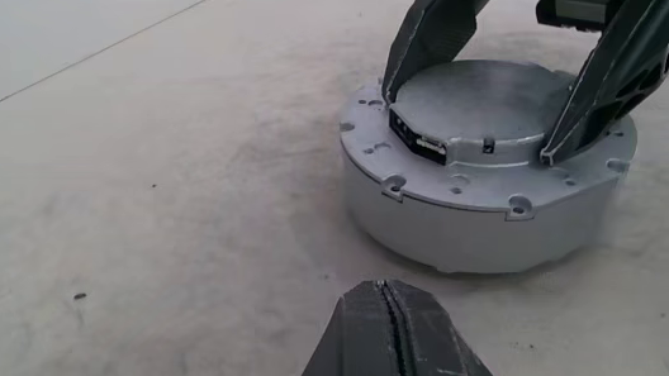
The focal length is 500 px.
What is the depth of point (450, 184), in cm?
13.6
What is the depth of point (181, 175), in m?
0.193
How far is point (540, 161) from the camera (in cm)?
13.8
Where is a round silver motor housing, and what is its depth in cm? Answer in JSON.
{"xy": [446, 182], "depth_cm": 13.7}
